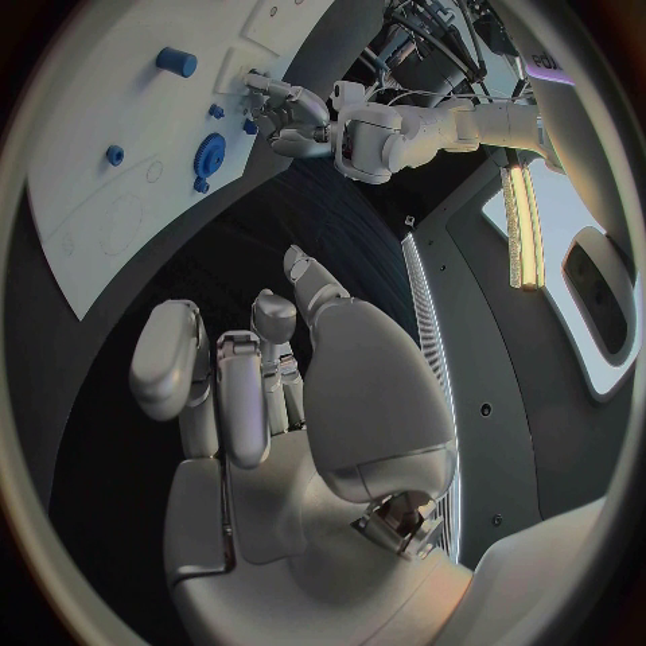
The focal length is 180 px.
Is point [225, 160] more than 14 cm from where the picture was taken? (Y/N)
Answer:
Y.
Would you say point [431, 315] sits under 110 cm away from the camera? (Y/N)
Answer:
N.
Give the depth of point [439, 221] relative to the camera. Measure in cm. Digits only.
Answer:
211.9
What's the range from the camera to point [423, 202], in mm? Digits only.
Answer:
2338
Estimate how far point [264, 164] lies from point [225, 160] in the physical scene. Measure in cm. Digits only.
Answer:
24.6
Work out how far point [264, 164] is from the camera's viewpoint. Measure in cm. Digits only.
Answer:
45.8
